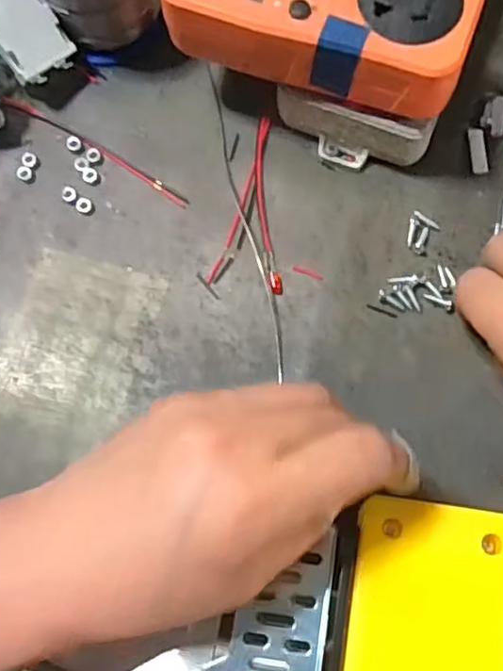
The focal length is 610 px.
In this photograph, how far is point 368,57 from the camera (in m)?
0.248

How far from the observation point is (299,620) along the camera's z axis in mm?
223

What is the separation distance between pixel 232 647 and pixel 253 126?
0.783 feet

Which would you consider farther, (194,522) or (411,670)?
(411,670)

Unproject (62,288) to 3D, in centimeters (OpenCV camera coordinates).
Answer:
(-8.7, -2.1, 29.5)

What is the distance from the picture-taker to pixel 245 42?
0.260 m

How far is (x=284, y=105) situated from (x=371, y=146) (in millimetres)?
46

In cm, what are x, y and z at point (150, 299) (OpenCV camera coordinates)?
(-4.7, -1.6, 29.5)

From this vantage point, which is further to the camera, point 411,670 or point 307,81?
point 307,81

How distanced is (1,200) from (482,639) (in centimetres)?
28.4

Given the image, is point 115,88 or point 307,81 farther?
point 115,88

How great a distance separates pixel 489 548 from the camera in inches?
8.38

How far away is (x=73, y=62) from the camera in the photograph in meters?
0.321

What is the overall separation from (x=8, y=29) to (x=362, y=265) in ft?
0.637

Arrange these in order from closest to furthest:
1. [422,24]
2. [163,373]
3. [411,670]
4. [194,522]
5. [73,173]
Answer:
[194,522], [411,670], [422,24], [163,373], [73,173]

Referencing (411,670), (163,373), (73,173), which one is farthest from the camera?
(73,173)

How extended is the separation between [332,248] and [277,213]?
0.032m

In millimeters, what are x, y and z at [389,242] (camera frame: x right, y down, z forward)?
(67, -44, 295)

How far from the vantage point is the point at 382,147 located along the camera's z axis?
0.291 metres

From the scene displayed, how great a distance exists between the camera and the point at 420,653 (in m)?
0.202

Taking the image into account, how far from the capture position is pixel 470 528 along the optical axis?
0.217 metres

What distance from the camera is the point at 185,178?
308 millimetres
